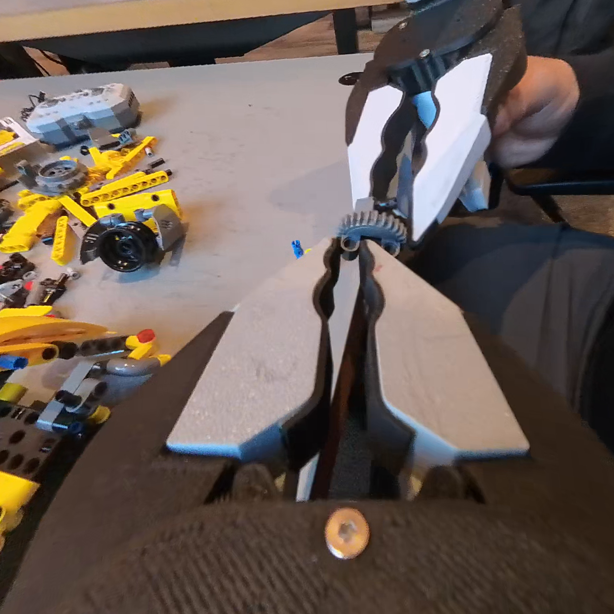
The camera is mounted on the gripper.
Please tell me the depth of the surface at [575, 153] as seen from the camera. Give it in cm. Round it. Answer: I'd say 24 cm.
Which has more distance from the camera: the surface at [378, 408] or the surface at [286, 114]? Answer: It would be the surface at [286, 114].
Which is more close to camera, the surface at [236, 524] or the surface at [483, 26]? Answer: The nearer one is the surface at [236, 524].
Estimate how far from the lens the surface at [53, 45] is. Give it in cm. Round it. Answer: About 60 cm.
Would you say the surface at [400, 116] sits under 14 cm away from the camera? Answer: no
